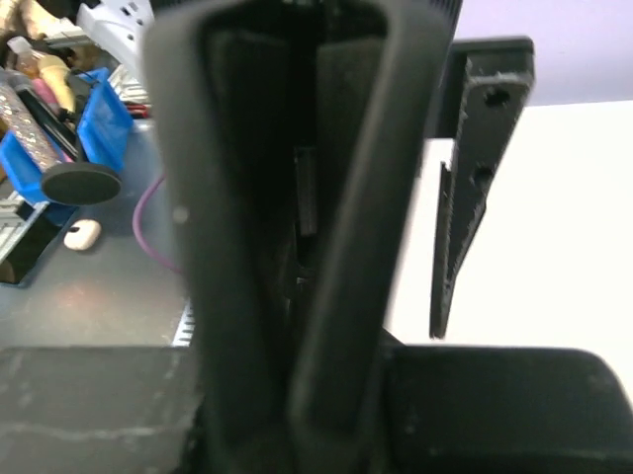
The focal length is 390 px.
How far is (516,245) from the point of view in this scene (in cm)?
47.5

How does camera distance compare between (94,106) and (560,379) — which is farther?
(94,106)

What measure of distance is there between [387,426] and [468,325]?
16.91 inches

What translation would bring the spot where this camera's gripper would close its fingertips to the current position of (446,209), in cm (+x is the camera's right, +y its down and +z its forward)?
(5.5, -2.9, 0.9)

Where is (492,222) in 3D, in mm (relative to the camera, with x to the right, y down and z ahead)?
(226, -18, 502)

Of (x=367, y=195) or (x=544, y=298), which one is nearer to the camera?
(x=367, y=195)

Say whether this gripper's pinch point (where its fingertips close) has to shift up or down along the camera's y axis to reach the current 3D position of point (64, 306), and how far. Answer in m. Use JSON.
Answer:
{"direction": "down", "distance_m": 0.083}

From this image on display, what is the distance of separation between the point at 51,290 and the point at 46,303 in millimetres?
21

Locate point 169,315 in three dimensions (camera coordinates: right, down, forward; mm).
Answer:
(-196, 104, 509)

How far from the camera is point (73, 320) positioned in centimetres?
53.3

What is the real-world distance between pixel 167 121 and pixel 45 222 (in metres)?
0.779

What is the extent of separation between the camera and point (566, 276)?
0.439 meters

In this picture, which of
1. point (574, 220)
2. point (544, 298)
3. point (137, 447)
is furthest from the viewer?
point (574, 220)

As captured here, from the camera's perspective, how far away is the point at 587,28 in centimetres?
57.4

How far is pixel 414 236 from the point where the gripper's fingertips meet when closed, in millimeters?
384

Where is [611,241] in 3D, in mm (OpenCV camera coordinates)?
(348, 6, 454)

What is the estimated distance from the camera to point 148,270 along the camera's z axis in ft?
1.851

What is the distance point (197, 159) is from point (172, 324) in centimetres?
50.1

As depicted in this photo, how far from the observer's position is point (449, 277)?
16.8cm

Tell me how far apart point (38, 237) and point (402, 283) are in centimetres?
61.1

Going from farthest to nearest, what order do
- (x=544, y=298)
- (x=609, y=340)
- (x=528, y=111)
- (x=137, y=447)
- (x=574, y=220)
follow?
1. (x=528, y=111)
2. (x=574, y=220)
3. (x=544, y=298)
4. (x=609, y=340)
5. (x=137, y=447)

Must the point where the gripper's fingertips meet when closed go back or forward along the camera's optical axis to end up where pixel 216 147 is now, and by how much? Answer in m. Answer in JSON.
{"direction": "back", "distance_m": 0.102}

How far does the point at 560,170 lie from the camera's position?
531 millimetres

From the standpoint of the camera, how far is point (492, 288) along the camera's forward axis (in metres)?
0.448

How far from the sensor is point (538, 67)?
63.1 cm

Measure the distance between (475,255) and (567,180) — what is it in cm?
17.8

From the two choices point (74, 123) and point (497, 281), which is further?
point (74, 123)
